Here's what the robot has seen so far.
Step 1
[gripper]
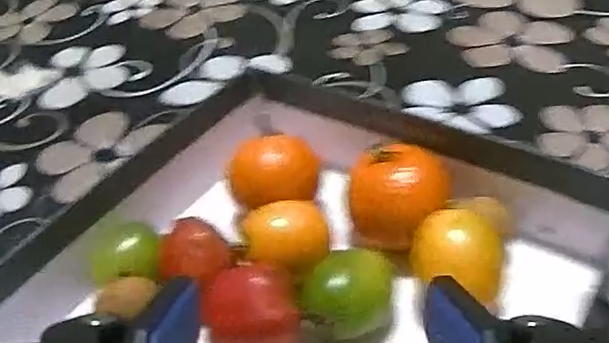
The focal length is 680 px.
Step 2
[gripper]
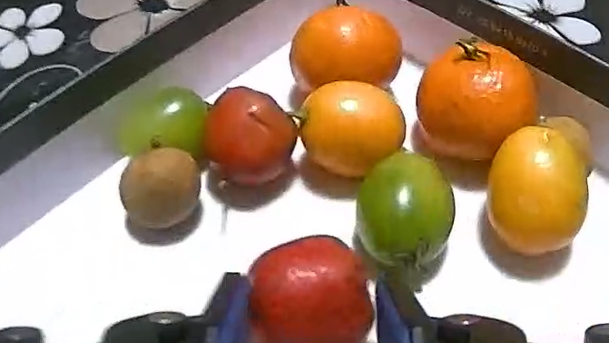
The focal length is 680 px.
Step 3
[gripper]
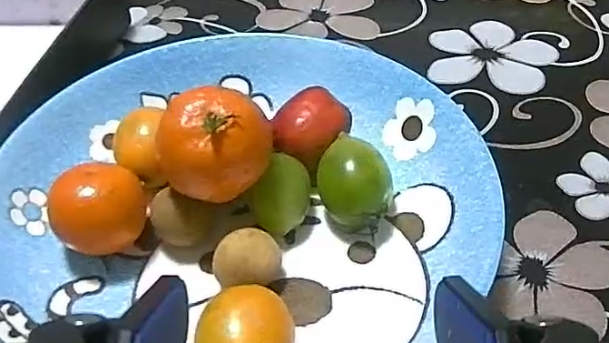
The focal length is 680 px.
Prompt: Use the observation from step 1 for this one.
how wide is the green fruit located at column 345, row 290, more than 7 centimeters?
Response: No

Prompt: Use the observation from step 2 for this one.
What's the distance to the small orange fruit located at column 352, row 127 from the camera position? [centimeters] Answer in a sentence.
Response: The small orange fruit located at column 352, row 127 appears at a camera distance of 21 centimeters.

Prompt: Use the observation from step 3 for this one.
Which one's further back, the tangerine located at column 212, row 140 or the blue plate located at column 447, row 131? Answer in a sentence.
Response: When the tangerine located at column 212, row 140 and the blue plate located at column 447, row 131 are compared by camera distance, the farther is the blue plate.

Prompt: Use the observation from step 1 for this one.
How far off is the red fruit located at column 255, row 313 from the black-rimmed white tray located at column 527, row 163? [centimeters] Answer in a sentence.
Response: distance from the black-rimmed white tray located at column 527, row 163 to the red fruit located at column 255, row 313 is roughly 11 centimeters

